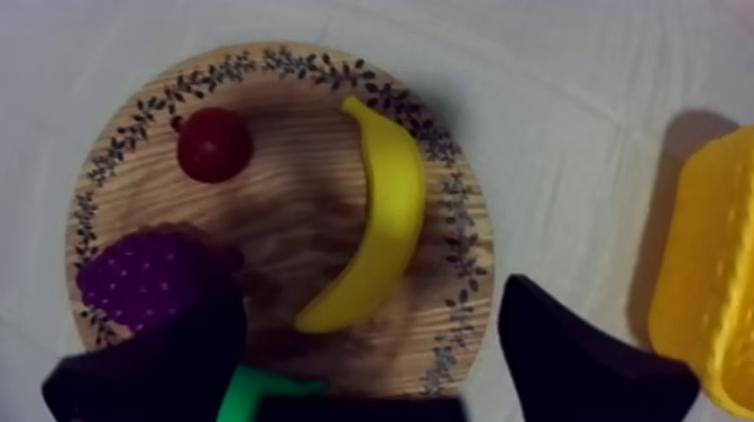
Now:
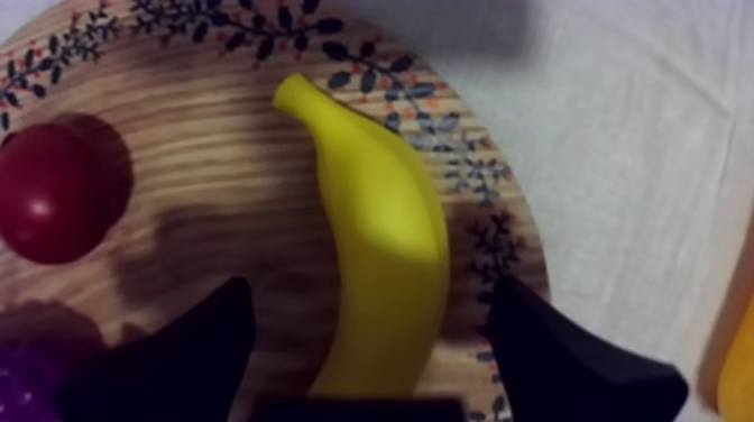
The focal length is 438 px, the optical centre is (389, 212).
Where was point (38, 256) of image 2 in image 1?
[200, 176]
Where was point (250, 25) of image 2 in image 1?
[328, 72]
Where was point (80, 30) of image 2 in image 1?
[230, 65]
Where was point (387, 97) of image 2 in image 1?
[396, 111]
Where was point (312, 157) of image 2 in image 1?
[358, 138]
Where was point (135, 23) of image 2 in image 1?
[264, 64]
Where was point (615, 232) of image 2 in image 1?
[536, 196]
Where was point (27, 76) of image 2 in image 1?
[191, 85]
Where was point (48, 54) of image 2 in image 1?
[208, 75]
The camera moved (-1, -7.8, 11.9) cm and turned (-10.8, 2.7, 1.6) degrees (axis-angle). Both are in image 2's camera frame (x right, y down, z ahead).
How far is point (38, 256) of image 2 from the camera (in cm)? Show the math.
Same point in image 1: (200, 176)
Lens distortion: too large to triangulate
Depth by eye ≈ 10.6 cm
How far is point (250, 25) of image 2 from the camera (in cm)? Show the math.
Same point in image 1: (328, 72)
Lens distortion: too large to triangulate
Depth by eye ≈ 12.7 cm
